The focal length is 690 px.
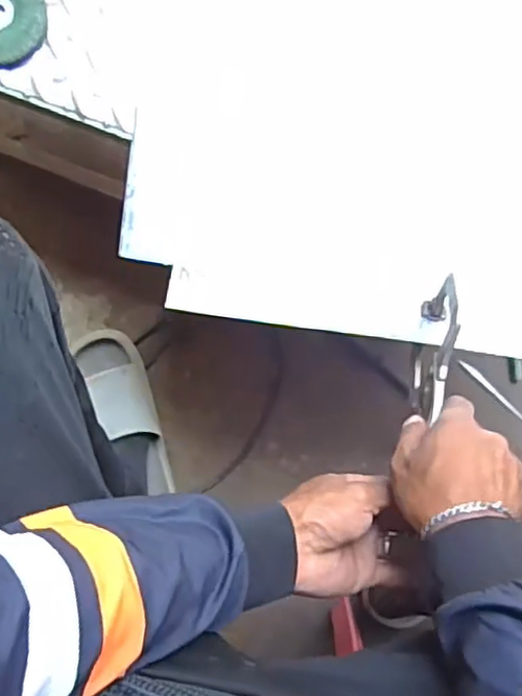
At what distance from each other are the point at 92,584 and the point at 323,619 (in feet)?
1.892

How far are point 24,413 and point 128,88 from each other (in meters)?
0.345

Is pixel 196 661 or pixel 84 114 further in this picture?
pixel 84 114

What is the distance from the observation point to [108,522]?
409 millimetres

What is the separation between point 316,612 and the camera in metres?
0.859

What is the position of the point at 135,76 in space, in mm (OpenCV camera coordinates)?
(-112, -234, 632)

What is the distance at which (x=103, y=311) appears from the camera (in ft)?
3.000

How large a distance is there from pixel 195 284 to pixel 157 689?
1.149 ft

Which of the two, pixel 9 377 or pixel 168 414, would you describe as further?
pixel 168 414

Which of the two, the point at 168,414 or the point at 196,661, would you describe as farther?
the point at 168,414

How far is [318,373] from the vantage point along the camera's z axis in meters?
0.917

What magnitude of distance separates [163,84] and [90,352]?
34.3cm

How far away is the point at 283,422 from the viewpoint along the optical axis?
92.2 cm

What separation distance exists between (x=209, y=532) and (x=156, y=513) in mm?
36

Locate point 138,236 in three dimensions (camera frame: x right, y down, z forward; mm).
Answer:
(-111, -97, 628)

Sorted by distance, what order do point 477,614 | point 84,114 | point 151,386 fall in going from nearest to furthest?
point 477,614 < point 84,114 < point 151,386

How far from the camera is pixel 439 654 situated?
411 mm

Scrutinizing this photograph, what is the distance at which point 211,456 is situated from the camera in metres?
0.916

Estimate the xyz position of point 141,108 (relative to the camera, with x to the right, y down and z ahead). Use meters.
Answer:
(-0.107, -0.207, 0.629)

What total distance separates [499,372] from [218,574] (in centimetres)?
63.1

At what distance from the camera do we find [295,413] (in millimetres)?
921

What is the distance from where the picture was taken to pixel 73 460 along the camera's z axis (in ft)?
1.390

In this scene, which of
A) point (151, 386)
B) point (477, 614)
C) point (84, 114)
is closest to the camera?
point (477, 614)
